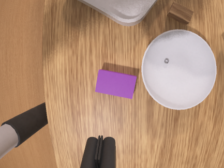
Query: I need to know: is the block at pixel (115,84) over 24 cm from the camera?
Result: Yes.
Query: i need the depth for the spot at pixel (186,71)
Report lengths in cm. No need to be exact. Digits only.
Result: 34
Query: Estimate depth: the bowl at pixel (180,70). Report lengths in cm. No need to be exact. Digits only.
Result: 34
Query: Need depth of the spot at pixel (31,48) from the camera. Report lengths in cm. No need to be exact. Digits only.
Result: 103
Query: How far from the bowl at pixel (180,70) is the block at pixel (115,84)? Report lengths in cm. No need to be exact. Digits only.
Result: 16
